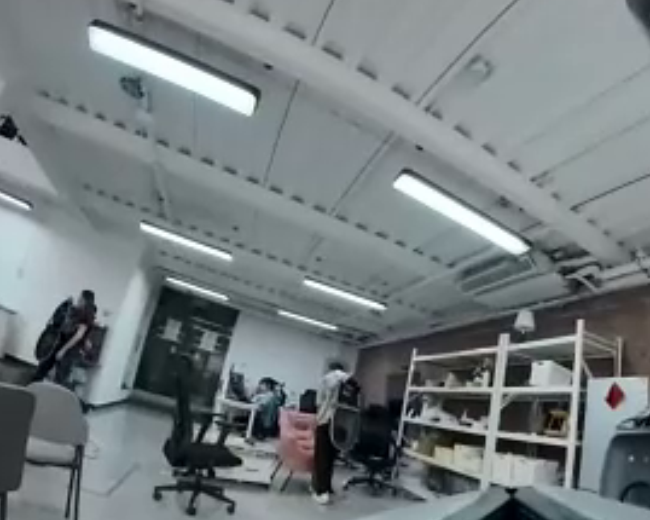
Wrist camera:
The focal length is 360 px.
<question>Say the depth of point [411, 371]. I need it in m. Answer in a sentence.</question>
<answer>Looking through the camera, point [411, 371] is about 4.88m away.</answer>
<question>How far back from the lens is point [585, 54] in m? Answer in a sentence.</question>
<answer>Relative to the camera, point [585, 54] sits at a depth of 1.48m.</answer>
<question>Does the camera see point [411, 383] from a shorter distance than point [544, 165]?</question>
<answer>No</answer>
